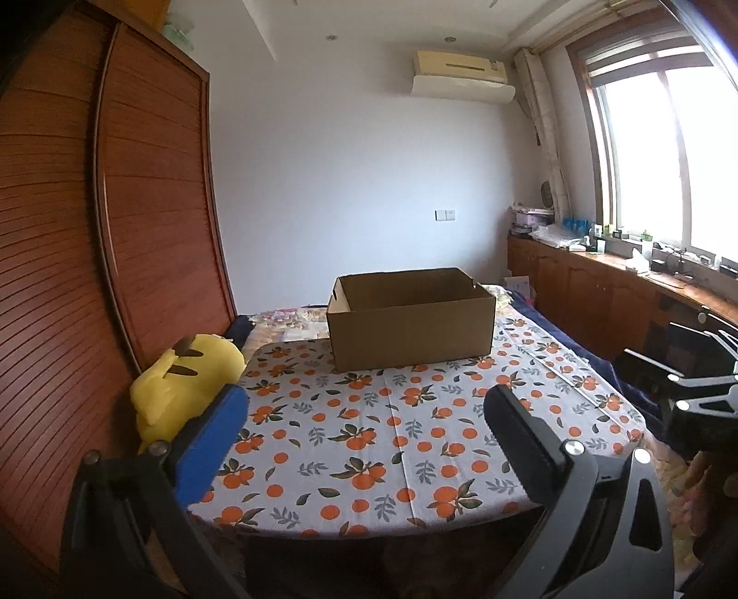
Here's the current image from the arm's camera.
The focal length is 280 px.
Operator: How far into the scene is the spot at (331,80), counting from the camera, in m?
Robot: About 1.728 m.
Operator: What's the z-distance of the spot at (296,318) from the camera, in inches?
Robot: Looks like 55.9 in.
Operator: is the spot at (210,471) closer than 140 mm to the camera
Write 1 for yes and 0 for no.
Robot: 1
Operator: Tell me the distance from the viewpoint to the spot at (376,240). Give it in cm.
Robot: Its depth is about 221.1 cm.
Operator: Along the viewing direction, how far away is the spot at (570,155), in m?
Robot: Depth: 1.539 m.
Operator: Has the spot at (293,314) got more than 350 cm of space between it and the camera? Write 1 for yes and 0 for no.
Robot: 0
